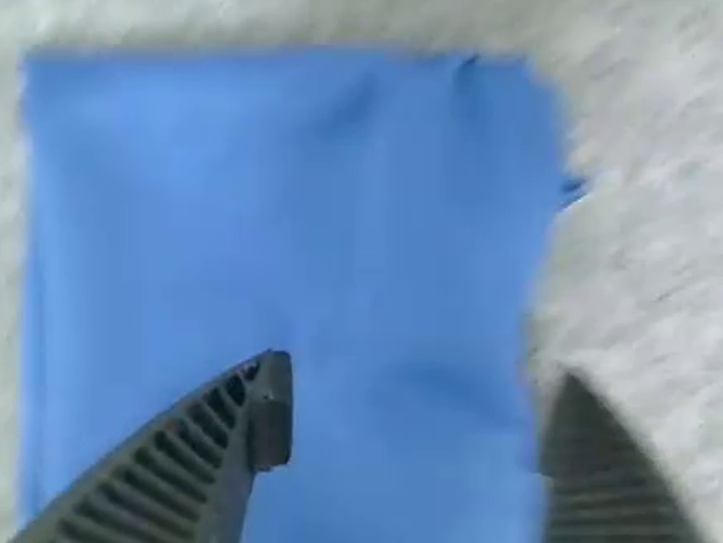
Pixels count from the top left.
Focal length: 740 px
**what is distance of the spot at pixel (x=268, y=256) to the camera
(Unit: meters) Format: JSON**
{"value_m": 0.197}

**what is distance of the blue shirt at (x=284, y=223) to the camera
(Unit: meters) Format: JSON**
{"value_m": 0.196}

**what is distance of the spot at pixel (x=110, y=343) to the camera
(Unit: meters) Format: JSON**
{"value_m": 0.198}

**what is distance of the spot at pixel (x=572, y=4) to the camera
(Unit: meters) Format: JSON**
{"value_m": 0.202}

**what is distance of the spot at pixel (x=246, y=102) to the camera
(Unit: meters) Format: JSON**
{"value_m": 0.189}

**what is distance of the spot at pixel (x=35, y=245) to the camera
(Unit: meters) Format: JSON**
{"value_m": 0.198}

